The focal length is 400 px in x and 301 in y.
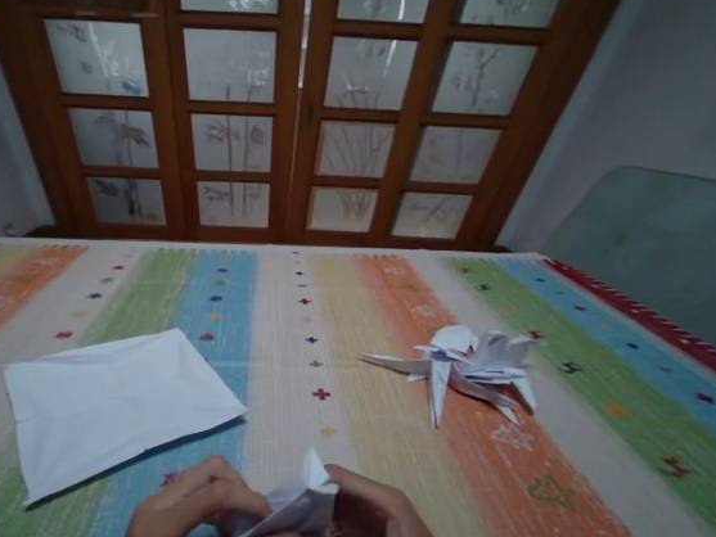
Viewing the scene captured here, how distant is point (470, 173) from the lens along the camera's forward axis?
239.3cm

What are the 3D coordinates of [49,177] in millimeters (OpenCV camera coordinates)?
(-1665, -666, 1927)

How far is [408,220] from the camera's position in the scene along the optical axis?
8.285 ft

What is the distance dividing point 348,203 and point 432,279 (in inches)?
67.58

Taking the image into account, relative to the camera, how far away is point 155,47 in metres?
1.64

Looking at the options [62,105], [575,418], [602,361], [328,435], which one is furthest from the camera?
[62,105]

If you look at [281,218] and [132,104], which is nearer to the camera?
[132,104]

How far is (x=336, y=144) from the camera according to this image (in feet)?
7.03

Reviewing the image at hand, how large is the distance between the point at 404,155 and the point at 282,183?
681 millimetres

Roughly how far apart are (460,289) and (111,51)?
77.51 inches

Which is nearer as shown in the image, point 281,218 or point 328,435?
point 328,435

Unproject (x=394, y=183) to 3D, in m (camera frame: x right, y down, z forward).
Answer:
(0.186, -0.630, 2.358)

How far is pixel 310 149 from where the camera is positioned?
213.2cm

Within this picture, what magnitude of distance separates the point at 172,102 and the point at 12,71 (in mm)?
738

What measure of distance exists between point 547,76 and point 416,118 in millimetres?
570

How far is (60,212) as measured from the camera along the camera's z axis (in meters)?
2.05

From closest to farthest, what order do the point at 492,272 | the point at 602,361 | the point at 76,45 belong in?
the point at 602,361
the point at 492,272
the point at 76,45

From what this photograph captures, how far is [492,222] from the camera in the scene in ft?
8.36

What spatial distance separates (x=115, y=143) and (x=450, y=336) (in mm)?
2108

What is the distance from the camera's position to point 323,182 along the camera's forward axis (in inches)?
89.87

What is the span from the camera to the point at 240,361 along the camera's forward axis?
0.49 metres

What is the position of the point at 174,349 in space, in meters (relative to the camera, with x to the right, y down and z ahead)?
(-0.236, 0.140, 0.479)
